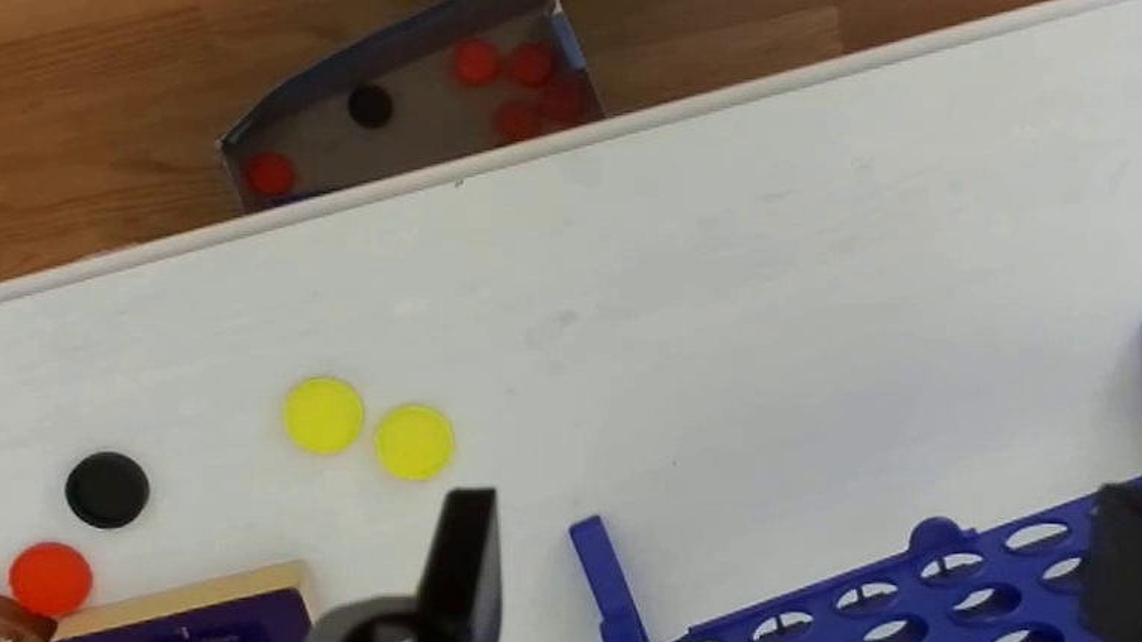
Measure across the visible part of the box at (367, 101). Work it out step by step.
True size ≈ 27.1 cm
Opposite edges: (220, 146), (576, 39)
Size in the image = √((576 - 220)² + (146 - 39)²) = 372 px
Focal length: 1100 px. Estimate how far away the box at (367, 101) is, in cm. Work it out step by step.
Depth = focal length × true size / size in the image = 1100 × 27.1 / 372 = 80.1 cm
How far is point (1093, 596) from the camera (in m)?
0.16
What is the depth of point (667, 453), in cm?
47.2
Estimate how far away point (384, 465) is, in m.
0.46
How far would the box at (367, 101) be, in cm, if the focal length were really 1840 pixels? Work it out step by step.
Depth = focal length × true size / size in the image = 1840 × 27.1 / 372 = 134.0 cm
